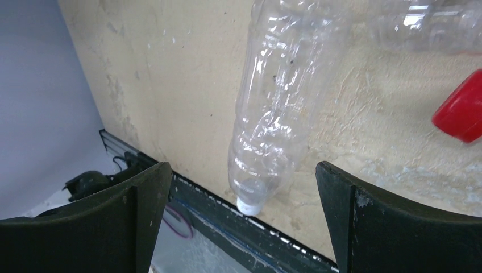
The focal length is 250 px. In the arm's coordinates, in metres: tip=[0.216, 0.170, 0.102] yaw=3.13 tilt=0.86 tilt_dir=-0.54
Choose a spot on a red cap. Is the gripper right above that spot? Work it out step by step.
Red cap: at (457, 116)
Going straight down, the gripper lands at: (321, 121)
Gap right in the picture: about 0.085 m
Gap up in the picture: about 0.043 m
Picture right, in the arm's axes = (cos(yaw), sin(yaw)) = (cos(3.13), sin(3.13)) = (-1.000, 0.012)
Picture up, in the arm's axes = (-sin(yaw), cos(yaw)) = (-0.012, -1.000)
Move = gap right * picture right + gap up * picture up = 0.085 * (-1.000, 0.012) + 0.043 * (-0.012, -1.000) = (-0.086, -0.042) m
New position = tip + move = (0.216, 0.170) + (-0.086, -0.042) = (0.130, 0.128) m
Length of the move = sqrt((-0.086)^2 + (-0.042)^2) = 0.096 m
Lined up (within 0.02 m)? 0.096 >= 0.02, so no
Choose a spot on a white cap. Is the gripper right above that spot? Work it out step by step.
White cap: at (250, 210)
Going straight down, the gripper lands at: (321, 121)
Gap right in the picture: about -0.045 m
Gap up in the picture: about -0.106 m
Picture right, in the arm's axes = (cos(yaw), sin(yaw)) = (cos(3.13), sin(3.13)) = (-1.000, 0.012)
Picture up, in the arm's axes = (-sin(yaw), cos(yaw)) = (-0.012, -1.000)
Move = gap right * picture right + gap up * picture up = -0.045 * (-1.000, 0.012) + (-0.106) * (-0.012, -1.000) = (0.046, 0.105) m
New position = tip + move = (0.216, 0.170) + (0.046, 0.105) = (0.262, 0.275) m
Length of the move = sqrt(0.046^2 + 0.105^2) = 0.115 m
Lined up (within 0.02 m)? 0.115 >= 0.02, so no
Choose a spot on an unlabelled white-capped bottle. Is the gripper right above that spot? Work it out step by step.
Unlabelled white-capped bottle: at (298, 34)
Going straight down, the gripper lands at: (321, 121)
Gap right in the picture: about -0.030 m
Gap up in the picture: about 0.066 m
Picture right, in the arm's axes = (cos(yaw), sin(yaw)) = (cos(3.13), sin(3.13)) = (-1.000, 0.012)
Picture up, in the arm's axes = (-sin(yaw), cos(yaw)) = (-0.012, -1.000)
Move = gap right * picture right + gap up * picture up = -0.030 * (-1.000, 0.012) + 0.066 * (-0.012, -1.000) = (0.029, -0.066) m
New position = tip + move = (0.216, 0.170) + (0.029, -0.066) = (0.245, 0.104) m
Length of the move = sqrt(0.029^2 + (-0.066)^2) = 0.072 m
Lined up (within 0.02 m)? 0.072 >= 0.02, so no
